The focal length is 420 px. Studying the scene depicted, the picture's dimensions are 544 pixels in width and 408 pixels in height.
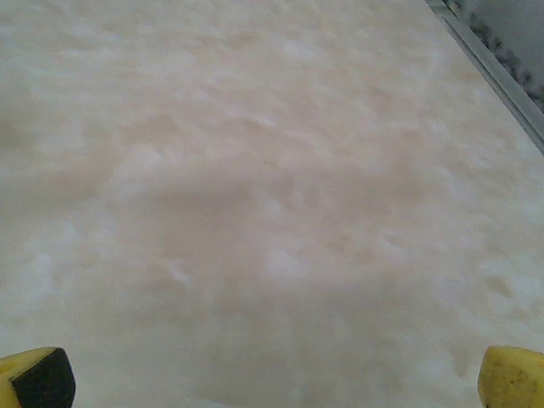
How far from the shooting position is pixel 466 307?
7.76 inches

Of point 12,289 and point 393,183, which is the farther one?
point 393,183

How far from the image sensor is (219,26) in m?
0.344

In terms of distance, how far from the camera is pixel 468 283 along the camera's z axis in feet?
0.674

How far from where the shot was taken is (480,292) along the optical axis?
203 millimetres

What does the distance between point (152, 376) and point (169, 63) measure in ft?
0.728

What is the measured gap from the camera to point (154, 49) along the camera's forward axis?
315 mm

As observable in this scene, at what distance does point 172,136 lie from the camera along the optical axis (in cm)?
25.6

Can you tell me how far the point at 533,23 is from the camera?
1.260ft

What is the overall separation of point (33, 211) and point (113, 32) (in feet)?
0.587

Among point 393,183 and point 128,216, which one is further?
point 393,183

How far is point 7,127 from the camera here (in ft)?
0.819

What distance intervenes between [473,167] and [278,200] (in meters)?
0.129

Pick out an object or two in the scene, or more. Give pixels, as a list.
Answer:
- metal rail (528, 112)

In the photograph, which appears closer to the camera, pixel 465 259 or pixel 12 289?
pixel 12 289

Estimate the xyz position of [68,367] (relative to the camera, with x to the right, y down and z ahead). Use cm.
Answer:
(-4.6, 3.7, 9.2)

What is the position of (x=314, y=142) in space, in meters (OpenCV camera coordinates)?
(0.027, -0.039, 0.263)

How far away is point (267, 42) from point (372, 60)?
84 millimetres
